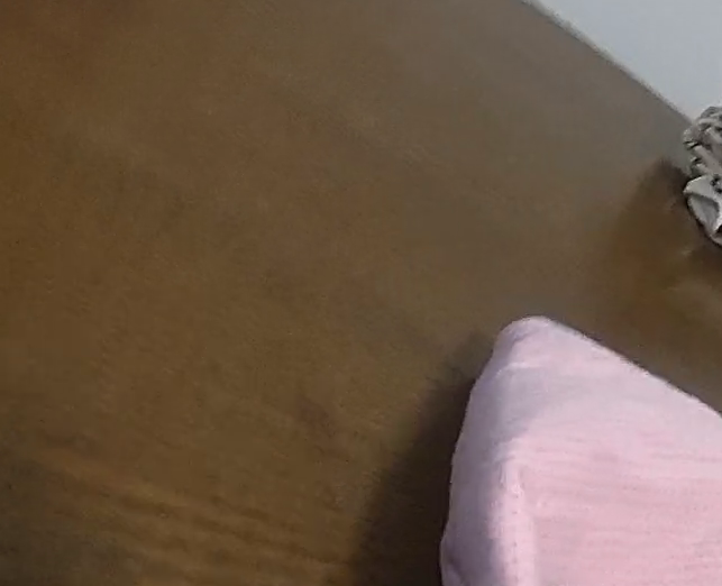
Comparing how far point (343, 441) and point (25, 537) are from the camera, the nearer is point (25, 537).
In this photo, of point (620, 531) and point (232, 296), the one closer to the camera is point (620, 531).
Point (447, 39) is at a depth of 17.0 in.
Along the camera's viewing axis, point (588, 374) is 7.7 in out.
